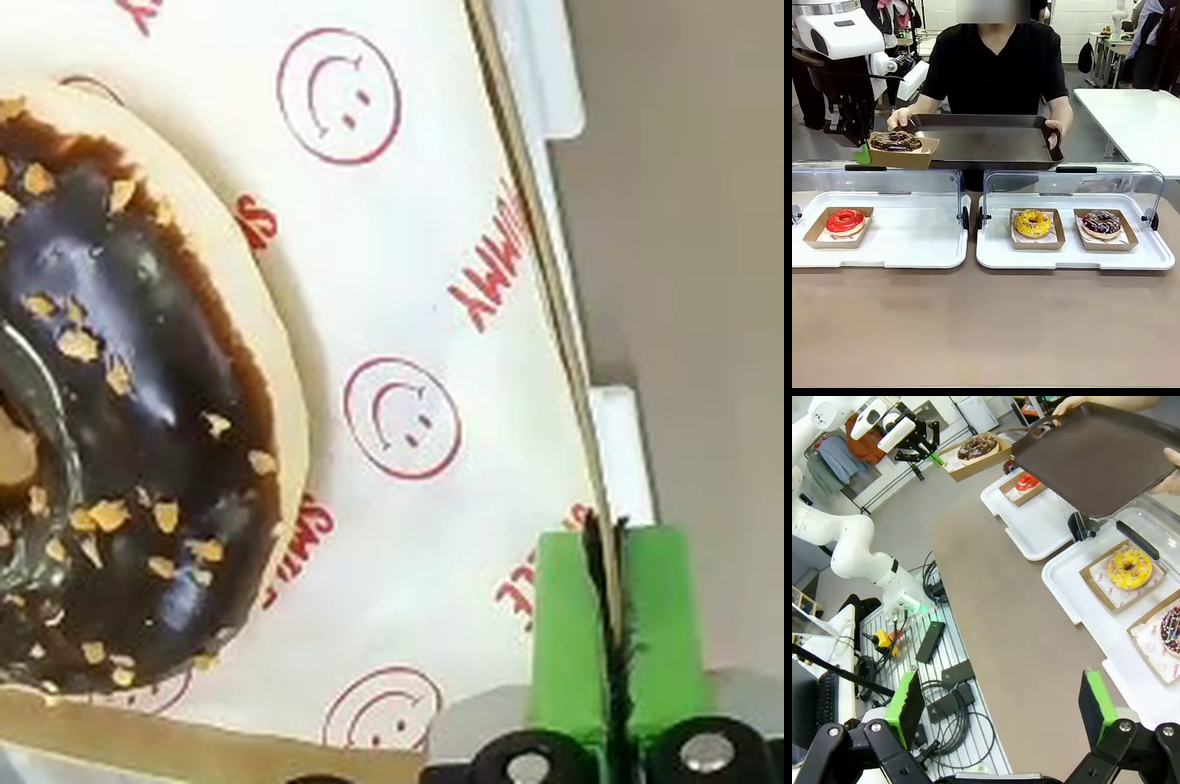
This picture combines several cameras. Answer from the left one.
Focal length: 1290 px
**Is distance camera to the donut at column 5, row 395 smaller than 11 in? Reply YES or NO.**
YES

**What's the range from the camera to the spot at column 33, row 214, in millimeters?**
About 145 mm

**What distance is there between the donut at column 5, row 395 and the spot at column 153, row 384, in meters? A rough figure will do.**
About 0.02 m

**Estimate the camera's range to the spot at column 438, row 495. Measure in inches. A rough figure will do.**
About 7 in

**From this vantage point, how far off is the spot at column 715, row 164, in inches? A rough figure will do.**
About 17 in

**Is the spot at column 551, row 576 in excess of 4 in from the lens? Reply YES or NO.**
YES

